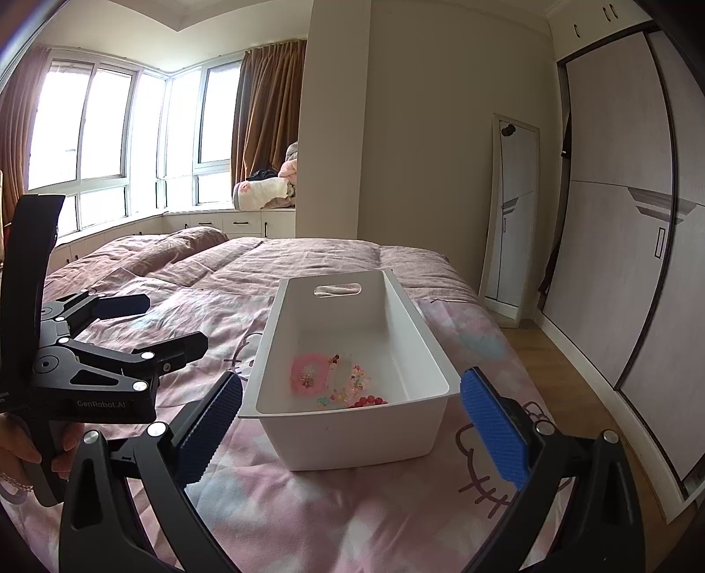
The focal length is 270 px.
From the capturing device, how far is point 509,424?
68mm

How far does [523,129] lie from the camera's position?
50.72 inches

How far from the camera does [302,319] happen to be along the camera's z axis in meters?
0.465

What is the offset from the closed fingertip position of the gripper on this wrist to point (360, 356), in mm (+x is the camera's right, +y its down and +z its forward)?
(11, 59, 269)

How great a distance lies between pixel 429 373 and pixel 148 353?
23.2 centimetres

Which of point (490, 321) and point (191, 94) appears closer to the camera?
point (490, 321)

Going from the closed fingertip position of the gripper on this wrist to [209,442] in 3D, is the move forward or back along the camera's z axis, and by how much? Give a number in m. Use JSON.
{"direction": "back", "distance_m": 0.057}

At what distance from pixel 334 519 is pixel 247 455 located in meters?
0.117

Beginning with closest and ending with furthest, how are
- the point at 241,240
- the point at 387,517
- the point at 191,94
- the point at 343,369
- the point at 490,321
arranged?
the point at 387,517 → the point at 343,369 → the point at 490,321 → the point at 241,240 → the point at 191,94

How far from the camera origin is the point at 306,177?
1.469 m

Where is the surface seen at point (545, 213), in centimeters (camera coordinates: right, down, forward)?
(134.0, -54.9, 147.0)

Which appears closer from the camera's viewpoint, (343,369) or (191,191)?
(343,369)

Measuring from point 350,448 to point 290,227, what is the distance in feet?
6.082

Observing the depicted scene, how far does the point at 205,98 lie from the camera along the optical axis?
6.728ft

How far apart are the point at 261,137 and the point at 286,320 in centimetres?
230.4

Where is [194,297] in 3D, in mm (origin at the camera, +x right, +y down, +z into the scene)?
(-359, 9, 543)

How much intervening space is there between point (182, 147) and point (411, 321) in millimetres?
3269

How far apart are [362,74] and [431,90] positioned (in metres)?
0.442

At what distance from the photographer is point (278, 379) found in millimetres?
282

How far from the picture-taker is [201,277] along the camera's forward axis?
2.225 ft

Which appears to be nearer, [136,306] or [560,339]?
[136,306]

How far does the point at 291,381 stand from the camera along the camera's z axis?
349 millimetres

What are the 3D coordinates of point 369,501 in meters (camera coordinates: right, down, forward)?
(0.016, 0.187, 0.190)

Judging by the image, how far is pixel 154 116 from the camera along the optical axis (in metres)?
1.990

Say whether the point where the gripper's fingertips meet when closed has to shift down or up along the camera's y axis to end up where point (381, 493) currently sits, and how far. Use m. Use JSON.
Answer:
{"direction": "down", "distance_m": 0.147}

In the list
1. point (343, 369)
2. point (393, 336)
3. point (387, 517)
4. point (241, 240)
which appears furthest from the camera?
point (241, 240)

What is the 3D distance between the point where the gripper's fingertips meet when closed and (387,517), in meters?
0.165
